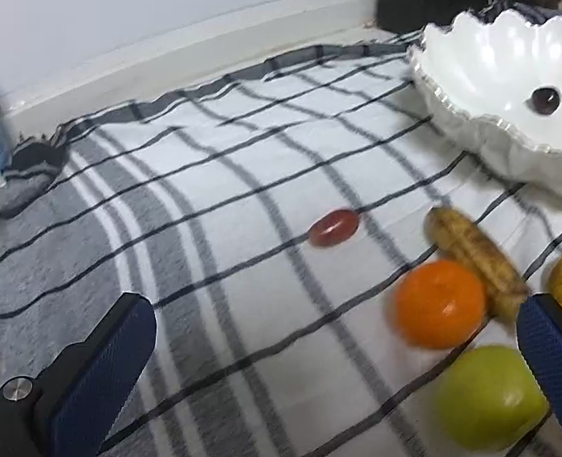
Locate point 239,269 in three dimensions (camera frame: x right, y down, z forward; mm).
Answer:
(-25, 26, 270)

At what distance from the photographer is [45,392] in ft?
0.235

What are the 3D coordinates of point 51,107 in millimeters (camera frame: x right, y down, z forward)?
(-253, -121, 418)

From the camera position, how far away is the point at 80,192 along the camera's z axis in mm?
350

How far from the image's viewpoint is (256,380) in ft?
0.700

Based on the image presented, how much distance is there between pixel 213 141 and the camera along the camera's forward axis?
376 mm

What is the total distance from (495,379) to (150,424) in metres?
0.161

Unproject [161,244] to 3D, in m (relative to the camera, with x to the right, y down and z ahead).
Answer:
(-0.082, 0.012, 0.295)

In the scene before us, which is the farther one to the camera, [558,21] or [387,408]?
[558,21]

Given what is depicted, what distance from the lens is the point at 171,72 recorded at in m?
0.470

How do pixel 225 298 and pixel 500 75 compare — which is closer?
pixel 225 298

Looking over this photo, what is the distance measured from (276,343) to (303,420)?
0.154ft

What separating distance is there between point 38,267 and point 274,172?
0.195 m

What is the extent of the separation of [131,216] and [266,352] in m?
0.158

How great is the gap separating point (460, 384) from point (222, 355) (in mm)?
123

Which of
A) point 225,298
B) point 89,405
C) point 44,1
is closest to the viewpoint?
point 89,405

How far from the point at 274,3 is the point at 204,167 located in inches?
11.14

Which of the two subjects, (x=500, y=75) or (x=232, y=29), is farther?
(x=232, y=29)

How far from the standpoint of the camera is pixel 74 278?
0.278 metres

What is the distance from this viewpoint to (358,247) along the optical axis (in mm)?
270

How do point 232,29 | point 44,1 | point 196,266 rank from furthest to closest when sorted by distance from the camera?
point 232,29
point 44,1
point 196,266

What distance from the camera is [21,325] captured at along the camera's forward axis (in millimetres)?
247

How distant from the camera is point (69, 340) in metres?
0.238
